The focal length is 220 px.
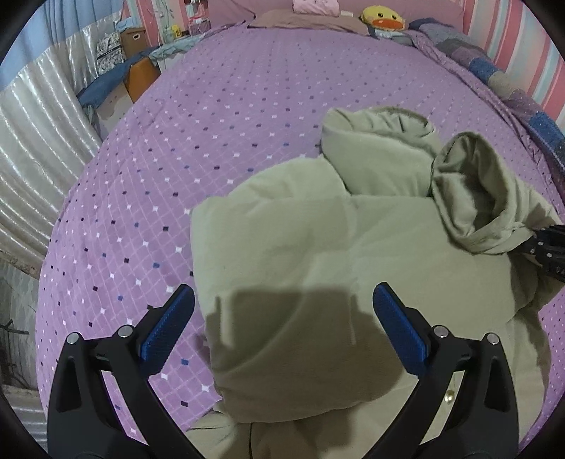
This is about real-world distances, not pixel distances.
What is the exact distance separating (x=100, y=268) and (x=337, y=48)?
32.12 inches

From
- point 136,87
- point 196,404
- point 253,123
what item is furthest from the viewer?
point 136,87

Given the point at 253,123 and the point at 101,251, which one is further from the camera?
the point at 253,123

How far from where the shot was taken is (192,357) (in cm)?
13.2

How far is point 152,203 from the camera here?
0.21 meters

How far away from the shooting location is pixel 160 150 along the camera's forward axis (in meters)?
0.26

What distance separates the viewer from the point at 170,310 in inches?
3.02

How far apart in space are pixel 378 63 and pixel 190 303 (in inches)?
28.78

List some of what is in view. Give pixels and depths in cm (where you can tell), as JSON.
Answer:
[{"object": "yellow duck plush", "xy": [382, 17]}, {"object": "sleeve cuff", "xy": [469, 184]}, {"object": "pale green padded jacket", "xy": [317, 254]}, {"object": "patchwork blanket", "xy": [511, 88]}, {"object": "purple patterned bedspread", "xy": [211, 141], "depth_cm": 26.3}]

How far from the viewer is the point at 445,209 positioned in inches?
6.43

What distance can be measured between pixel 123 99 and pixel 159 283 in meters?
1.49

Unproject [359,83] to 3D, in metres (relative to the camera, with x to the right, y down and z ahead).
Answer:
(0.161, -0.301, 0.369)

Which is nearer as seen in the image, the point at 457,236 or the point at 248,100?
the point at 457,236

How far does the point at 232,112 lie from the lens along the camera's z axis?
0.30 m

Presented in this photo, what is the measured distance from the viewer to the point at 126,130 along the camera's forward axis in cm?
29.1

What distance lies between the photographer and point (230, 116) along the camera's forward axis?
0.957 ft

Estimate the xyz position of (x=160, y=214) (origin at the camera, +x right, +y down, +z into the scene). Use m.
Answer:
(-0.127, -0.012, 0.201)

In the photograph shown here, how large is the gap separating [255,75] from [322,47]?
344 mm
